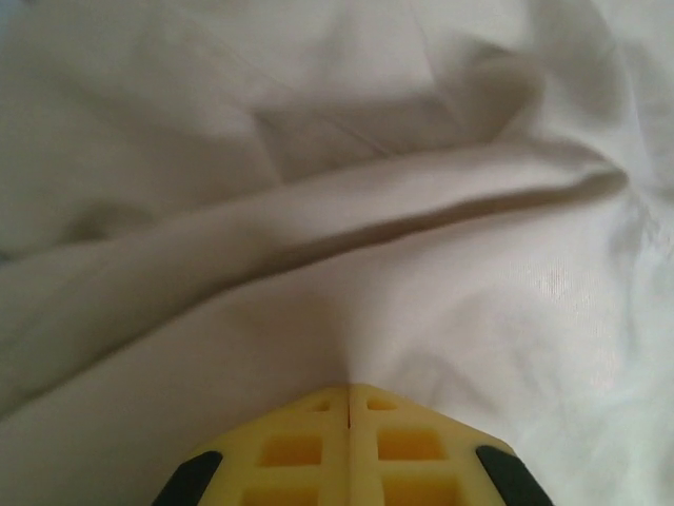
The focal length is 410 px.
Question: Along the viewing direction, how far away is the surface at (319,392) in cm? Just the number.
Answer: 8.5

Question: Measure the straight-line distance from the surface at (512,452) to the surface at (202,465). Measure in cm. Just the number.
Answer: 4.7

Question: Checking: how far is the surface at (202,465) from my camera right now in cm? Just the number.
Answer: 6.1

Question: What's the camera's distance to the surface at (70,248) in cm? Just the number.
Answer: 8.3

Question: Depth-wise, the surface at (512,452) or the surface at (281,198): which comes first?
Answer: surface at (512,452)

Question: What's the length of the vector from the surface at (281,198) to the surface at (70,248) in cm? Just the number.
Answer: 4.5

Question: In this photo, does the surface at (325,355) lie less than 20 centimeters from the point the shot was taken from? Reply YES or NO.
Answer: YES

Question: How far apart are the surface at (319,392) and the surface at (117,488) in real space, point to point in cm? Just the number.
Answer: 4.9

